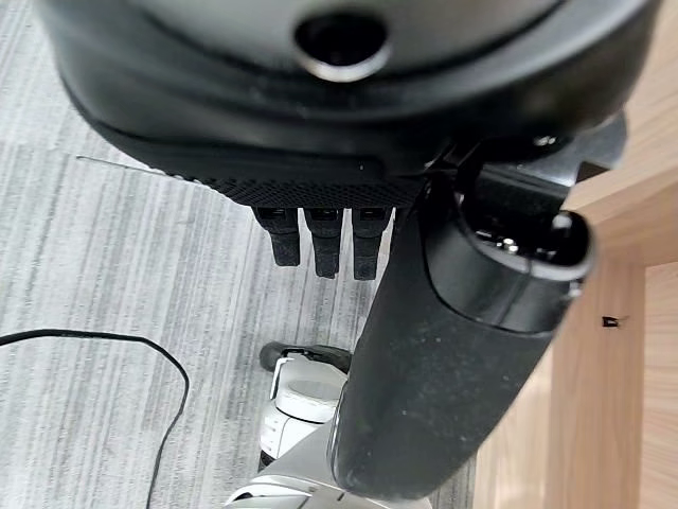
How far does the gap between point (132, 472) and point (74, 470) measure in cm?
9.6

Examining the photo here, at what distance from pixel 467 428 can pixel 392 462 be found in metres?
0.02

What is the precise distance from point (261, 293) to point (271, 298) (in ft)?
0.08

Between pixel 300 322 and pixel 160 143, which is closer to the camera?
pixel 160 143

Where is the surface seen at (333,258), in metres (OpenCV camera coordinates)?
(-0.014, -0.005, 0.200)

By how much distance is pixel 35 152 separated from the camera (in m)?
0.60

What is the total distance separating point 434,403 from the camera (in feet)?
0.20

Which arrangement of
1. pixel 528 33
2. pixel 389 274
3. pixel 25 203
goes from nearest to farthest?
1. pixel 528 33
2. pixel 389 274
3. pixel 25 203

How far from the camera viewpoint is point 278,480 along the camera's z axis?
0.22m

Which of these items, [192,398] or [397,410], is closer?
[397,410]

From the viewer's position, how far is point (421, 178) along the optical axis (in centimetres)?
6.8

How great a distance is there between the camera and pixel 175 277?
0.61 metres

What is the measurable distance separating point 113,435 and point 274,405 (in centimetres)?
39.1

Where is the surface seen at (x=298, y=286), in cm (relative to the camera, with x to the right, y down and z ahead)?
(-11.4, 4.1, 64.3)

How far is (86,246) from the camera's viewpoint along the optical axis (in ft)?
1.95

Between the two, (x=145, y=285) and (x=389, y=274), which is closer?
(x=389, y=274)

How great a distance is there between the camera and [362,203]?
9.2cm

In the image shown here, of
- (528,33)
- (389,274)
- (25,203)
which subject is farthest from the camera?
(25,203)

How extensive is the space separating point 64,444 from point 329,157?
0.77m

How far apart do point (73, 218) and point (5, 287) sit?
163mm

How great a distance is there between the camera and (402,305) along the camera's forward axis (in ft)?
0.19

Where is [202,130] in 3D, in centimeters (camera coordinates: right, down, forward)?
(-2.5, -2.2, 5.2)

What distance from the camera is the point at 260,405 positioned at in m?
0.60
